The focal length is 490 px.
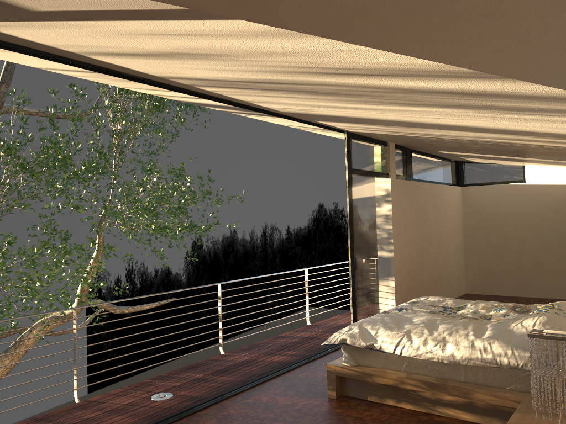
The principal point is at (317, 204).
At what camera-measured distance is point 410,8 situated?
5.86 ft

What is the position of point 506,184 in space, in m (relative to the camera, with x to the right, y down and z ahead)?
(3.34, -0.36, 8.64)

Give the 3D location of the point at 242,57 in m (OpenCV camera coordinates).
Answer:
(-0.39, -0.77, 2.55)

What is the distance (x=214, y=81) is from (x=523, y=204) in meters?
6.73

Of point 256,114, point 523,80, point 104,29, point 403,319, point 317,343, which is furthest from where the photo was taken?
point 317,343

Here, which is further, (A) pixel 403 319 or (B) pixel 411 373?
(A) pixel 403 319

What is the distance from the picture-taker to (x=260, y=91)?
140 inches

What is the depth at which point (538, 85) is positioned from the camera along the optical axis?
250 centimetres

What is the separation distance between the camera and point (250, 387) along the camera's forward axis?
4218 mm

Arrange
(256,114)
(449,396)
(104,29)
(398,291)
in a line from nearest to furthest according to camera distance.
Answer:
(104,29), (449,396), (256,114), (398,291)

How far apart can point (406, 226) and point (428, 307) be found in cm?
253

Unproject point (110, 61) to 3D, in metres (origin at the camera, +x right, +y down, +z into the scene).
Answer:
(-1.26, -0.88, 2.98)

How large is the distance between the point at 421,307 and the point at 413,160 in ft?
11.3

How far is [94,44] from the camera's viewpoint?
8.52 ft

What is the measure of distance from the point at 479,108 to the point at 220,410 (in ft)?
9.65

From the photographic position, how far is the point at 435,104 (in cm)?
337

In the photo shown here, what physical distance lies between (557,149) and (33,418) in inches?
220

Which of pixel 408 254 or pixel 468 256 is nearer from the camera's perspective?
pixel 408 254

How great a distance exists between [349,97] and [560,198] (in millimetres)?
6085

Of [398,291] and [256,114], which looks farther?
[398,291]

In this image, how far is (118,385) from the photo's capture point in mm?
27977

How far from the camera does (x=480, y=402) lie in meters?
3.35

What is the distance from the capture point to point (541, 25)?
1.88 metres
